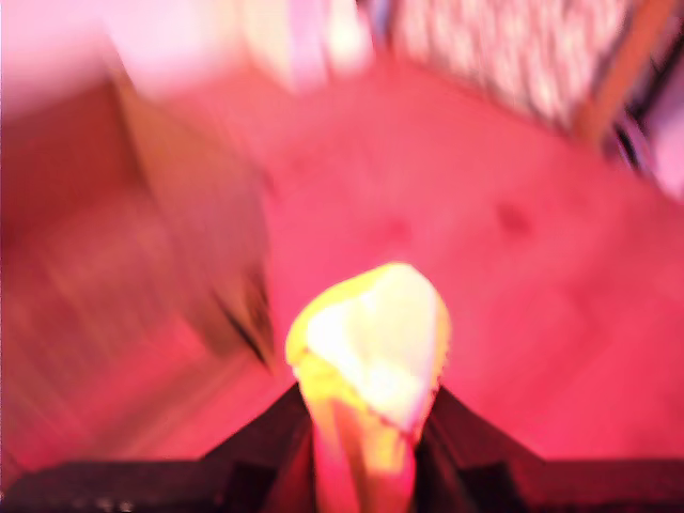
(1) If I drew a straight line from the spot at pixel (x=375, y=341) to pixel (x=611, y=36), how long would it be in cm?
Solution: 52.9 centimetres.
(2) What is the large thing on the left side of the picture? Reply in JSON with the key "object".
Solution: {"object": "brown open box"}
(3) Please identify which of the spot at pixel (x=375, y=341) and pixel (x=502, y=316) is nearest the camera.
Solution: The spot at pixel (x=375, y=341).
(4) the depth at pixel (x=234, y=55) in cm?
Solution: 59.0 centimetres.
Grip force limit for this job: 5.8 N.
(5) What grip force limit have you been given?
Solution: The grip force limit is 5.8 N.
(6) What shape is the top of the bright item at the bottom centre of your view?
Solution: Its top is rounded.
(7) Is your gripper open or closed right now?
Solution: It looks closed, with the jaws at the bottom together around a bright yellow and white item.
